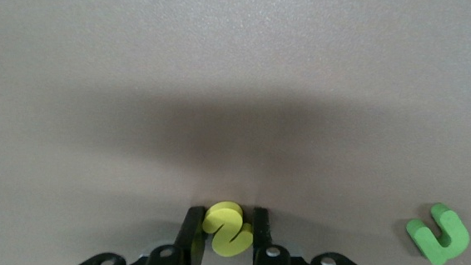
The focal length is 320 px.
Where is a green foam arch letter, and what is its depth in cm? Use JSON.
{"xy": [439, 249], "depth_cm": 15.6}
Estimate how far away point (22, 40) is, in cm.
14.0
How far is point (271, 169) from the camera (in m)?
0.154
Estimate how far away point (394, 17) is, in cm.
14.3
